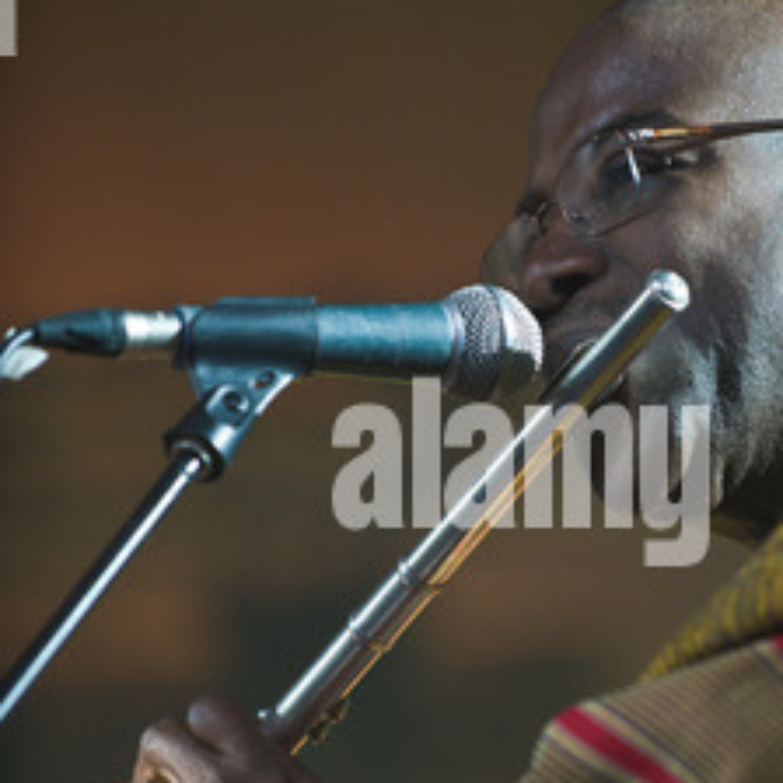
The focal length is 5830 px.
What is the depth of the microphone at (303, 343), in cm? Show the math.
Edges: (3, 343), (540, 339)
Actual size across the line of sight ~ 24.4 cm
Size in pixels = sqrt((540 - 3)**2 + (343 - 339)**2) = 537 px
Distance from the camera = focal length * actual size / size in pixels = 5830 * 24.4 / 537 = 264.9 cm
